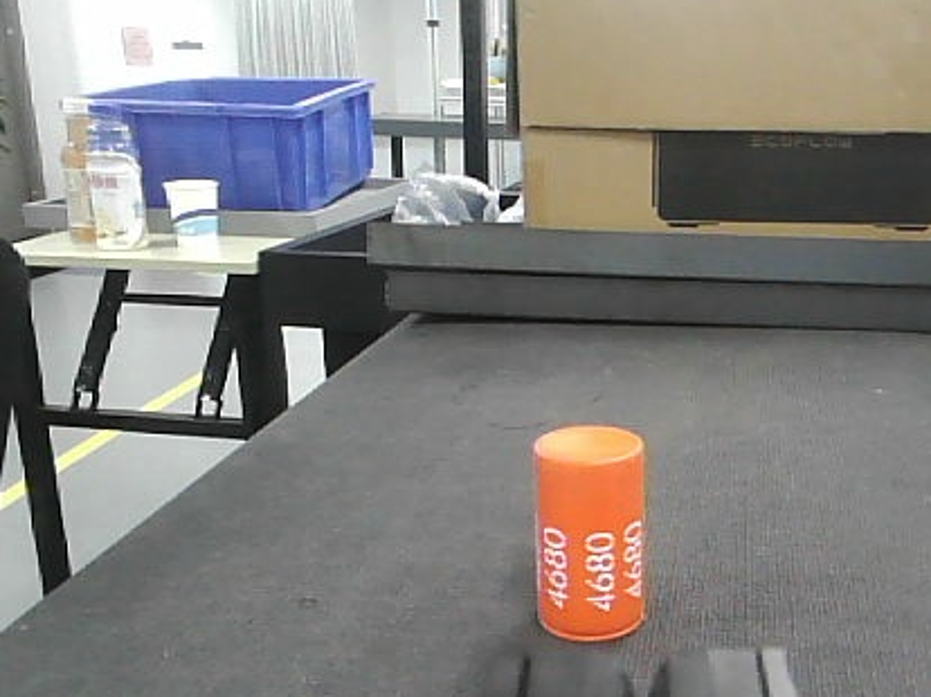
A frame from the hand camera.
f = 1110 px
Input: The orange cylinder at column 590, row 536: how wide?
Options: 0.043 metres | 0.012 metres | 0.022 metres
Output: 0.043 metres
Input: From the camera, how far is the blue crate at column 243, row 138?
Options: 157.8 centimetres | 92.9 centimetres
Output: 157.8 centimetres
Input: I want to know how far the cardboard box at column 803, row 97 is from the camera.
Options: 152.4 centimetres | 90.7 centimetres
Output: 90.7 centimetres
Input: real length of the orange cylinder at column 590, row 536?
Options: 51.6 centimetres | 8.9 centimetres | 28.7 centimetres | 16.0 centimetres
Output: 8.9 centimetres
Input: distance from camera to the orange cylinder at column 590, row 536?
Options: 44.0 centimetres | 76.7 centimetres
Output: 44.0 centimetres
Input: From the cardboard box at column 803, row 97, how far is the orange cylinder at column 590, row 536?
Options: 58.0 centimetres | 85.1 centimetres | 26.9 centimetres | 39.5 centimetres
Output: 58.0 centimetres
